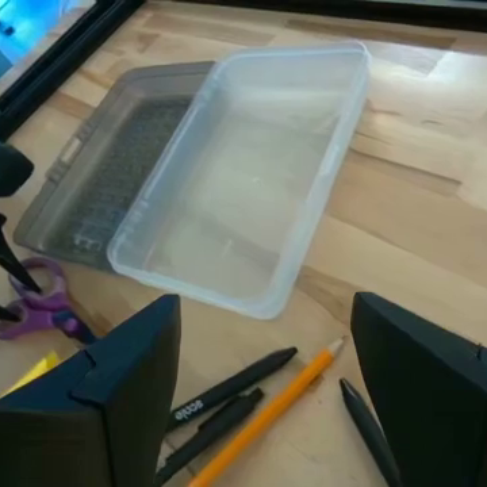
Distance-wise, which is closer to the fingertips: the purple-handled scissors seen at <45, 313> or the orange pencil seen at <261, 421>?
The orange pencil
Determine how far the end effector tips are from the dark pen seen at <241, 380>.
0.158 m
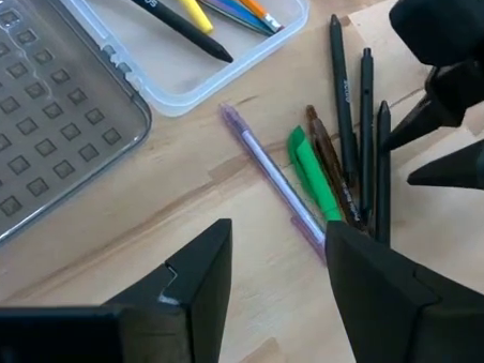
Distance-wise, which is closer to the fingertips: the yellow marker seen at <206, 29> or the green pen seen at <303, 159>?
The green pen
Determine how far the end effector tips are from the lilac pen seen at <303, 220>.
0.130 m
